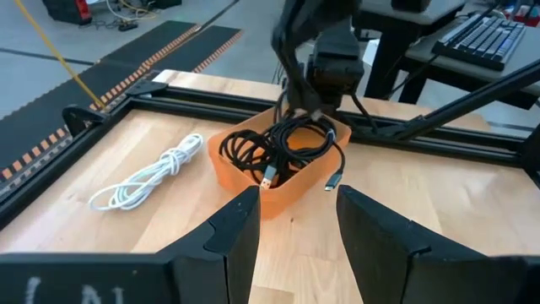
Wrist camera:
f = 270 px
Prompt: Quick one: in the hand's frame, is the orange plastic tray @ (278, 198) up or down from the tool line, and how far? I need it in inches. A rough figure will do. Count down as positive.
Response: 4

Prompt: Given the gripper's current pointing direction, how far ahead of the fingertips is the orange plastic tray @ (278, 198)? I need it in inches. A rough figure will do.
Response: 8

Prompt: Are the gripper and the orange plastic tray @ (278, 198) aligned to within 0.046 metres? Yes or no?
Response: no

